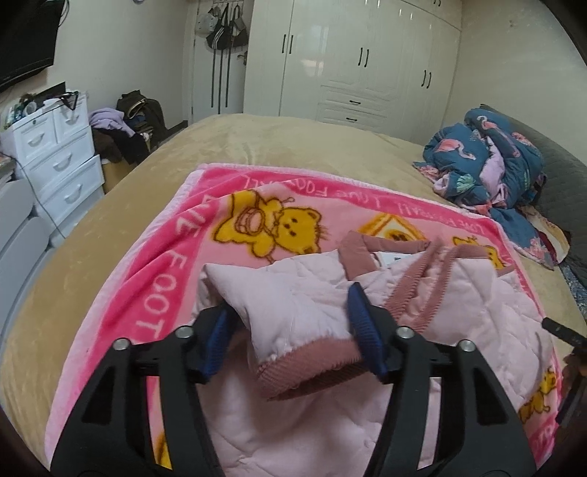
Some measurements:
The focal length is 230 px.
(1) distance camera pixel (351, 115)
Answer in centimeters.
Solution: Somewhere near 217.3 centimeters.
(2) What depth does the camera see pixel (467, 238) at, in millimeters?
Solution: Close to 520 millimeters.
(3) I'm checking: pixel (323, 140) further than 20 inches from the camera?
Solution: yes
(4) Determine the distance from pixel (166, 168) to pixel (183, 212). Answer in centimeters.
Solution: That's roughly 34.4 centimeters.
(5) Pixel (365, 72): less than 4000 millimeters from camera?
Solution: yes
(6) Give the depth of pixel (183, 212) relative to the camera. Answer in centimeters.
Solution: The depth is 39.1 centimeters.
